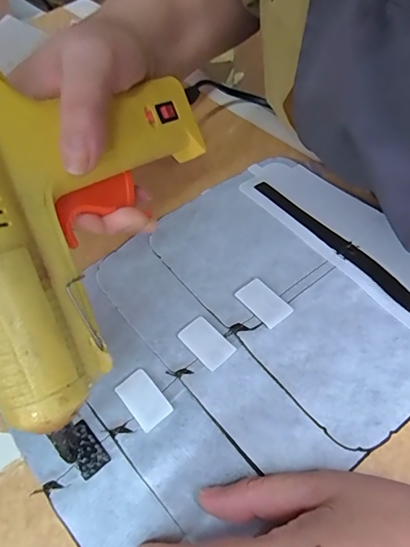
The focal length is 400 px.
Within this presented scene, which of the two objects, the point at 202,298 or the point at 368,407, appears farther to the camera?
the point at 202,298

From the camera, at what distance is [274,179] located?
30.4 cm

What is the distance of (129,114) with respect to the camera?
227 millimetres

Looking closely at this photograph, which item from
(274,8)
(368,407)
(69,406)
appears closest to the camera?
(69,406)

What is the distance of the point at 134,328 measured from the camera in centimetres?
24.4

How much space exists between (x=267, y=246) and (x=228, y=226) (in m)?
0.033

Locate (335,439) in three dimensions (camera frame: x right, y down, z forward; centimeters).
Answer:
(6.6, 8.4, 19.2)

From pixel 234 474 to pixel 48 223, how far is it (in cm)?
14.8

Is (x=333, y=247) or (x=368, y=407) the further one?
(x=333, y=247)

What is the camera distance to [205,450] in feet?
0.653

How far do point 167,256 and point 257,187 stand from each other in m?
0.086

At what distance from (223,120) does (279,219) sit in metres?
0.122

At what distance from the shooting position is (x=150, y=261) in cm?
27.0

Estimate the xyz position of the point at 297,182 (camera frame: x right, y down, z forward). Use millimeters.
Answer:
(68, -66, 300)

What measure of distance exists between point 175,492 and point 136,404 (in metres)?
0.049

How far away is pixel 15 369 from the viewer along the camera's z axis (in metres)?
0.170

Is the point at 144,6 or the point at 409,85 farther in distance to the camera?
the point at 144,6

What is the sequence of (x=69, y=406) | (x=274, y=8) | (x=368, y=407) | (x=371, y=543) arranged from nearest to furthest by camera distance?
1. (x=371, y=543)
2. (x=69, y=406)
3. (x=368, y=407)
4. (x=274, y=8)

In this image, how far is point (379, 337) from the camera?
0.222 m

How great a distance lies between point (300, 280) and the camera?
0.809 ft

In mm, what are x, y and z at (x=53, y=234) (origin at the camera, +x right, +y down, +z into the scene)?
(-68, -17, 191)

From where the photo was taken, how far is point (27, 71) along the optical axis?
0.214 m

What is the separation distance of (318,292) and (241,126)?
6.75 inches
